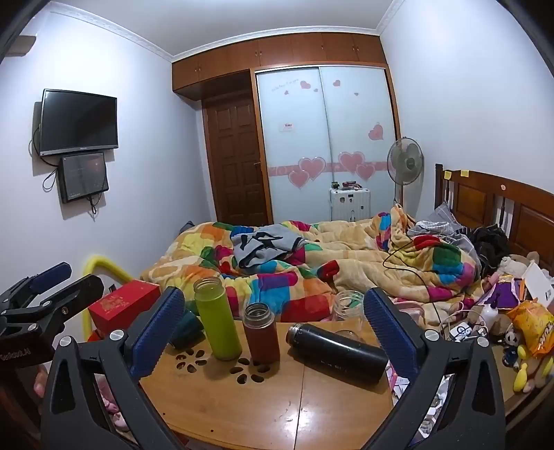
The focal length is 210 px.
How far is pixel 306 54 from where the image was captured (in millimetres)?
1698

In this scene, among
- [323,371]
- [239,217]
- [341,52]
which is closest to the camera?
[323,371]

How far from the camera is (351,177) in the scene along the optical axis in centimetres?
210.6

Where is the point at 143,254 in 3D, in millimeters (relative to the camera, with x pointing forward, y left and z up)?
(1613, 1109, -219)

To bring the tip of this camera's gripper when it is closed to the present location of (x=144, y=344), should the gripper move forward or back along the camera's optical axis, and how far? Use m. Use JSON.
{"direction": "back", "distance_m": 0.063}

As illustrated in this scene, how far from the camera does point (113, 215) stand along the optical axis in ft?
4.205

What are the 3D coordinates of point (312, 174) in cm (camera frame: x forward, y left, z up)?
(218.0, -42.5, 58.4)

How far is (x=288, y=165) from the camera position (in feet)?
7.184

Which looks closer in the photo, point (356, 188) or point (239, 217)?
point (356, 188)

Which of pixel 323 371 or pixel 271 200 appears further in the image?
pixel 271 200

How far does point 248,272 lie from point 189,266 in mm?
255

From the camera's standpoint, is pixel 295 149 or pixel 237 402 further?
pixel 295 149

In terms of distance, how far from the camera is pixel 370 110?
1833 millimetres

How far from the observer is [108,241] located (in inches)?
48.18

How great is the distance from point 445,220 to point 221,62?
2.637 metres

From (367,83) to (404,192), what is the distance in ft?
4.158

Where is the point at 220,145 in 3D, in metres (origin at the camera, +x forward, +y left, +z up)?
(2.760, 0.709, 1.164)

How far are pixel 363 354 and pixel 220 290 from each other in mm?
271

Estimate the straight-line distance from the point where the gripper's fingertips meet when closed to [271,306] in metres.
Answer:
0.562

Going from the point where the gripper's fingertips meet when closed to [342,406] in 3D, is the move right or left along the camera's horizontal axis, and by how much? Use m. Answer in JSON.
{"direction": "right", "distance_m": 0.114}

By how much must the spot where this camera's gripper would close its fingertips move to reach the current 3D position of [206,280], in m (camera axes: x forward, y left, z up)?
(0.241, 0.120, -0.055)

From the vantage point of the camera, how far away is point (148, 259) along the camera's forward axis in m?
1.658

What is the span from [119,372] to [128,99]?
2118mm

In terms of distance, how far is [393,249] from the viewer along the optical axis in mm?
833

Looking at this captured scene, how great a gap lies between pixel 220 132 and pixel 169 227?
1524mm

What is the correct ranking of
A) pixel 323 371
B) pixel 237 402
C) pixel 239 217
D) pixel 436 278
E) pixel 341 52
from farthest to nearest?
pixel 239 217
pixel 341 52
pixel 436 278
pixel 323 371
pixel 237 402

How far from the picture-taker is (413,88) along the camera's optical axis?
1.297 m
